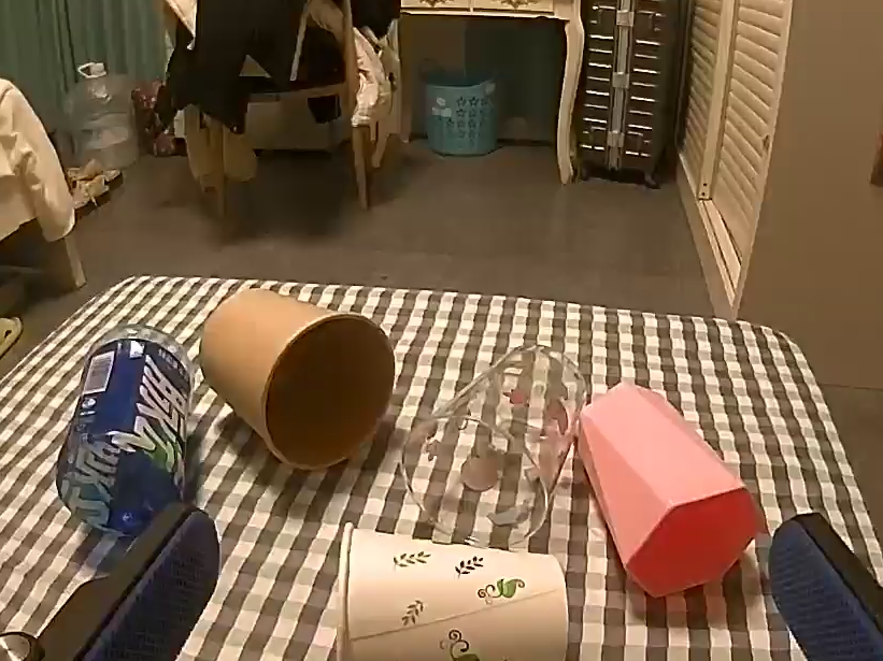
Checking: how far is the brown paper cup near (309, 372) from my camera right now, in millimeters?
383 mm
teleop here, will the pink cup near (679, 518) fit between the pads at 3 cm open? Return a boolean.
false
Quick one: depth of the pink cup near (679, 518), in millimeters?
258 mm
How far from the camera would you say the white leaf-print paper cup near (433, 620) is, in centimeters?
20.9 cm
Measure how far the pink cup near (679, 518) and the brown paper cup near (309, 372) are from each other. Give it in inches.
9.1 in
